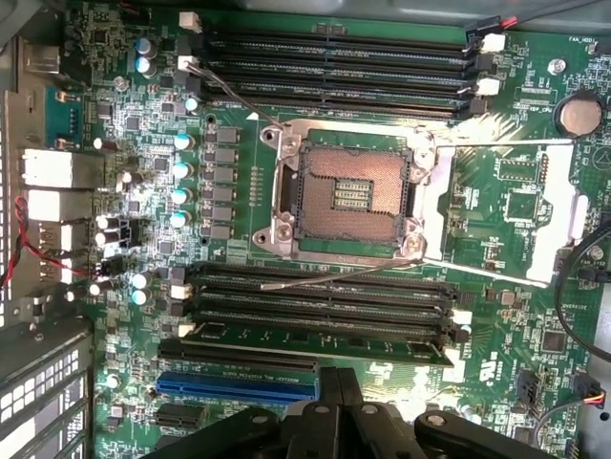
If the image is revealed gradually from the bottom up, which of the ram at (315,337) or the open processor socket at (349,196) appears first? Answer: The ram
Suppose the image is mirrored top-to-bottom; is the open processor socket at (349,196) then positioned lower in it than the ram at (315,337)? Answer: Yes
